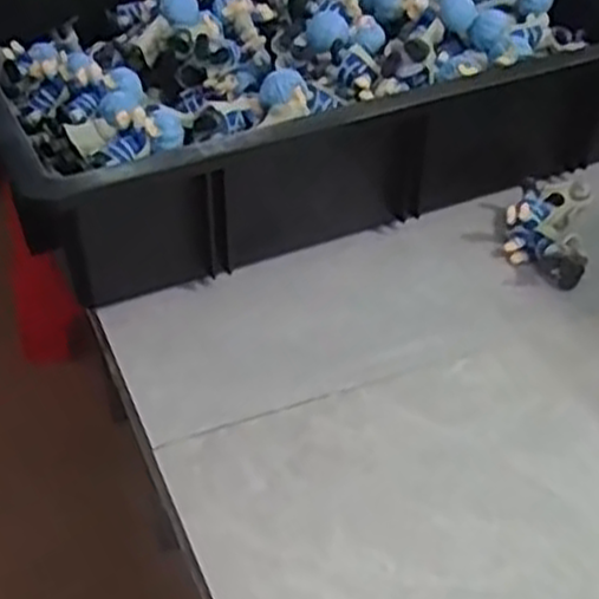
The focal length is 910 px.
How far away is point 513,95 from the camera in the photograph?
553mm

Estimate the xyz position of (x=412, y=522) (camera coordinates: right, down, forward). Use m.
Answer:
(0.049, 0.097, 0.394)

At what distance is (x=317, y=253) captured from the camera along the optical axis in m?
0.557

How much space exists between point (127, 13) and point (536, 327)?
385 millimetres

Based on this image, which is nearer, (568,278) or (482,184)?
(568,278)

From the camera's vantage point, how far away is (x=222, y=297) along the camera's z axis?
52.8 cm

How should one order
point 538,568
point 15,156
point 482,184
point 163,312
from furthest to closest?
1. point 482,184
2. point 163,312
3. point 15,156
4. point 538,568

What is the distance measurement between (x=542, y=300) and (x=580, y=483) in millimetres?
139

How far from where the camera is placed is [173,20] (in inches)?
25.01

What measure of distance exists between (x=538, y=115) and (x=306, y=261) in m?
0.172

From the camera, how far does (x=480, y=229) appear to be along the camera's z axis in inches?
22.85

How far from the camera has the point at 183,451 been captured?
0.428 meters

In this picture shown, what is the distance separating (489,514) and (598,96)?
0.314 metres

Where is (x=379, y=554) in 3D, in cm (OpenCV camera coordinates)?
(3.4, 10.8, 38.2)

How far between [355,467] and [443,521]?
0.163ft

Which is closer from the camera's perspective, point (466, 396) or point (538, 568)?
point (538, 568)

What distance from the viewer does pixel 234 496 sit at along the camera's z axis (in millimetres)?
409

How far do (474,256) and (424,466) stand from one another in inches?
6.98

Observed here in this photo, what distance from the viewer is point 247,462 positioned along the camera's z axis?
42.6cm

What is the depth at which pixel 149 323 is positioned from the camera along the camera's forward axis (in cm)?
51.0

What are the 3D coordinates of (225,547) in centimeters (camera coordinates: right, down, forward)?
(-3.2, 10.7, 38.6)

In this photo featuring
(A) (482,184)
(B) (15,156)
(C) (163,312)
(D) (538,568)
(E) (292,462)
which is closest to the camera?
(D) (538,568)

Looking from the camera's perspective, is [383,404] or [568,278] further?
[568,278]
